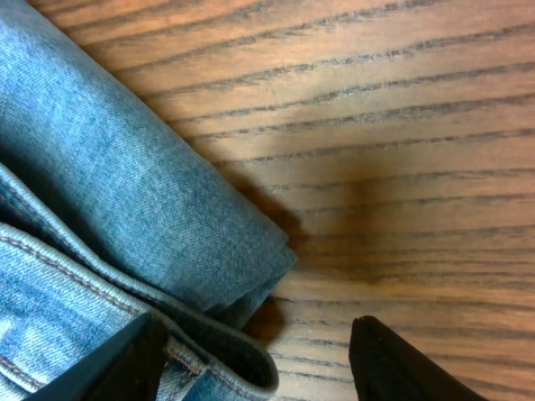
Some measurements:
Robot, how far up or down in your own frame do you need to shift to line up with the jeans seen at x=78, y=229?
Approximately 1.2 cm up.
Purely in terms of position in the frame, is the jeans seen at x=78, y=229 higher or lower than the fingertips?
In the frame, the jeans seen at x=78, y=229 appears higher than the fingertips.
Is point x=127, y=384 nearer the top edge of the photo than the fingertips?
No.
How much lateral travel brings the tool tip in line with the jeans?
Looks like 5.9 cm left.
